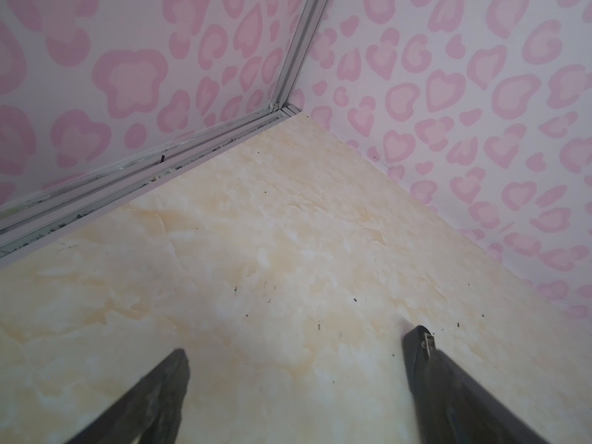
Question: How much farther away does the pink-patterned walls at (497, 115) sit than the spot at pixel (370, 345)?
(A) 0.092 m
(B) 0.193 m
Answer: (B)

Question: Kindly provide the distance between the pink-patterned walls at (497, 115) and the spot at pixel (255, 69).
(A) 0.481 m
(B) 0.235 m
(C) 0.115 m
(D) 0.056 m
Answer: (A)

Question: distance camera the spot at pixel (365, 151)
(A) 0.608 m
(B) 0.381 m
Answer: (A)

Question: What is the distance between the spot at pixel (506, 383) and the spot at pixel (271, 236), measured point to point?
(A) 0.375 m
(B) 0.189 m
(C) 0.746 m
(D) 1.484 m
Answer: (A)

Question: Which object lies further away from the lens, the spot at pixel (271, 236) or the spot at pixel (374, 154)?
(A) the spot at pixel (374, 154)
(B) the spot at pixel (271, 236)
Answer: (A)

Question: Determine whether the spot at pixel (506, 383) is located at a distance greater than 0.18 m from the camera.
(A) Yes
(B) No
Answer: (A)

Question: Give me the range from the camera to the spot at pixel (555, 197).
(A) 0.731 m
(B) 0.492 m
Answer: (B)

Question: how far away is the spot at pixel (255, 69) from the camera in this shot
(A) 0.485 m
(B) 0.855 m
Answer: (A)

